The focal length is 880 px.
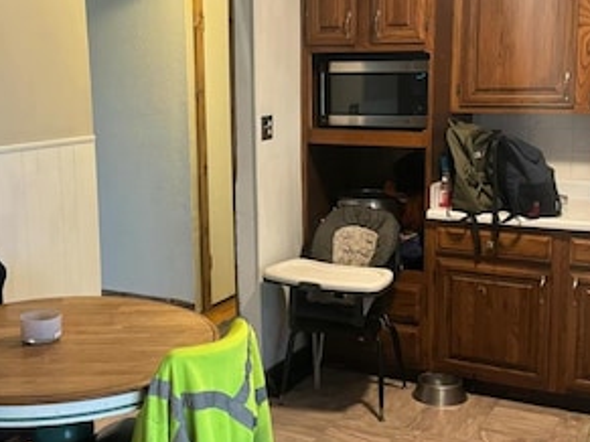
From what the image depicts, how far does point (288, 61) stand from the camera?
166 inches

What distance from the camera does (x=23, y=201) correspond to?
3922 mm

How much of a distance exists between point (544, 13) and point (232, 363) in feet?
8.18

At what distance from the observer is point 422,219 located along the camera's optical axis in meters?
4.26

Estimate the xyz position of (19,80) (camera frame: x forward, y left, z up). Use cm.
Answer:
(385, 121, 62)

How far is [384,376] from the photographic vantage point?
4330mm

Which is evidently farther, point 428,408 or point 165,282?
point 165,282

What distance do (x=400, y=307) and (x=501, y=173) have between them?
82 cm

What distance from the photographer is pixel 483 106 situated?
4.22 metres

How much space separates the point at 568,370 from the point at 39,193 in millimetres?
2506

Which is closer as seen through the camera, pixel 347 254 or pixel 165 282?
pixel 347 254

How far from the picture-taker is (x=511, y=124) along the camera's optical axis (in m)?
4.44

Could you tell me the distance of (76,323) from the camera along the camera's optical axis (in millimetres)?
2822

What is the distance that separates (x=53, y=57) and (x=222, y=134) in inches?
59.8

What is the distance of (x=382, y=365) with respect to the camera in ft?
13.3

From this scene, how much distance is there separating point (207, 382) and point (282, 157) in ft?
6.78

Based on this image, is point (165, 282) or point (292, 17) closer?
point (292, 17)

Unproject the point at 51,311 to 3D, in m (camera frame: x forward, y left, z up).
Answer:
(2.88, 0.80, -0.30)

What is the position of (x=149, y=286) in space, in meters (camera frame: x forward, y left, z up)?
(5.49, 0.91, -0.41)

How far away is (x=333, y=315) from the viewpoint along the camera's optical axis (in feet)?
13.0

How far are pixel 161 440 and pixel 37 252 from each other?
202 centimetres
